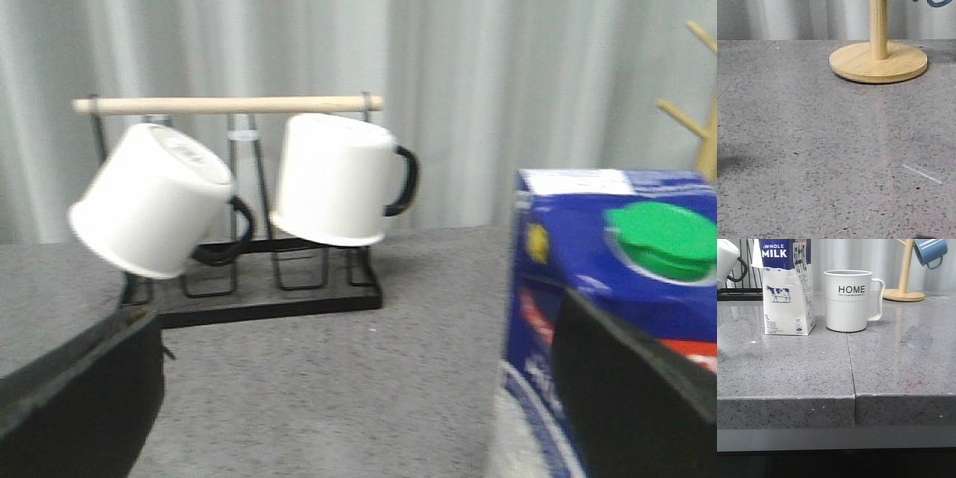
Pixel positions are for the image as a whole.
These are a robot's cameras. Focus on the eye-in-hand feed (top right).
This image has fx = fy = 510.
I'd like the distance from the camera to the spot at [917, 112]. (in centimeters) 53.1 cm
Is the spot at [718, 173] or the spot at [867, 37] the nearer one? the spot at [718, 173]
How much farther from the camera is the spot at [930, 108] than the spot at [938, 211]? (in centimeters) 17.1 cm
